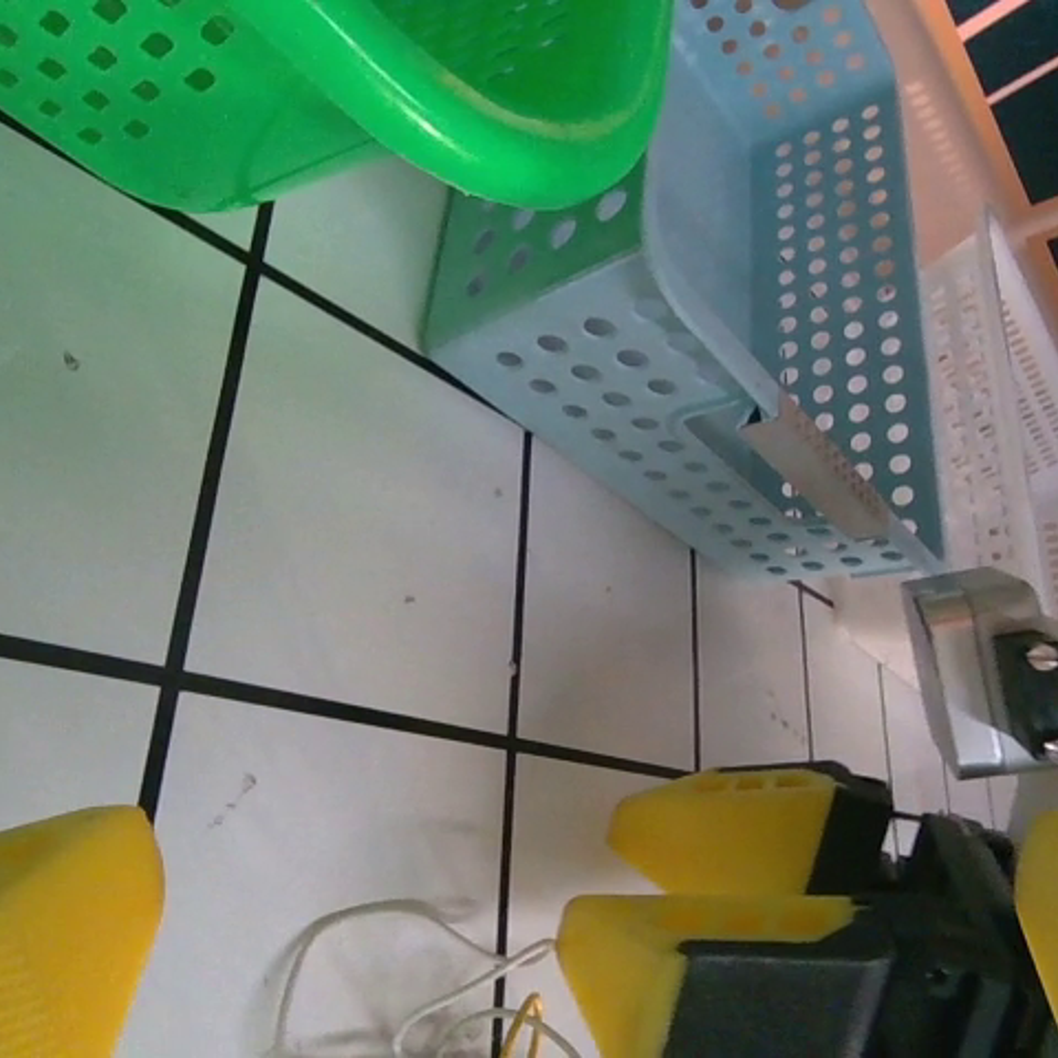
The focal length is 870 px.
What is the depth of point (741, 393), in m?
0.230
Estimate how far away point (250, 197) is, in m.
0.183
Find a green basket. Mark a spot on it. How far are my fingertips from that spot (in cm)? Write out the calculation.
Where the fingertips would meet: at (586, 851), depth: about 9.4 cm
Green basket: at (203, 104), depth: about 14.4 cm
Ahead = object depth - fingertip depth = 14.4 - 9.4 = 5.0 cm
Right of the fingertips: about -6.3 cm
Down from the fingertips: about -10.6 cm
Straight-line distance = sqrt(ahead^2 + right^2 + down^2) = sqrt(5.0^2 + (-6.3)^2 + (-10.6)^2) = 13.3 cm
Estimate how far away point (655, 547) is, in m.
0.325
